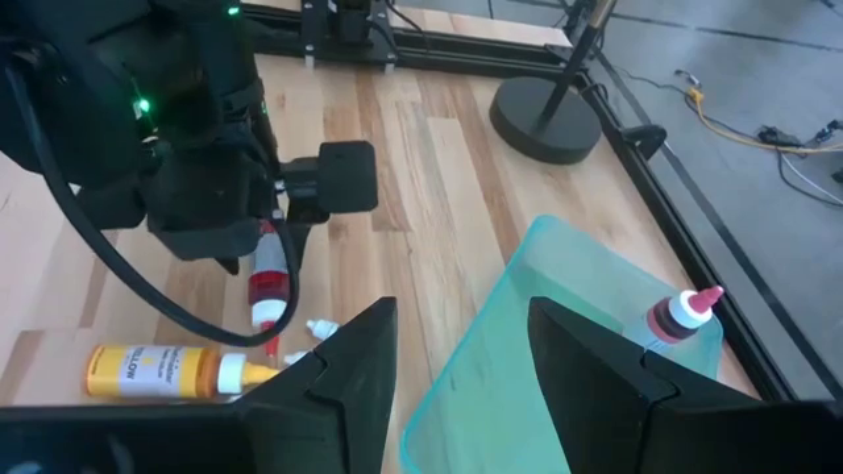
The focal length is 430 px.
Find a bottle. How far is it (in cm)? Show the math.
Pixel: (675, 317)
Opposite edges: (665, 299), (687, 336)
Size in the image = sqrt((687 - 665)**2 + (336 - 299)**2) = 43 px
Actual size ~ 3.3 cm
Depth = focal length * actual size / size in the image = 430 * 3.3 / 43 = 33.0 cm
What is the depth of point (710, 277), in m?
0.469
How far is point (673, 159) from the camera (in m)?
2.177
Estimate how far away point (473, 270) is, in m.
0.426
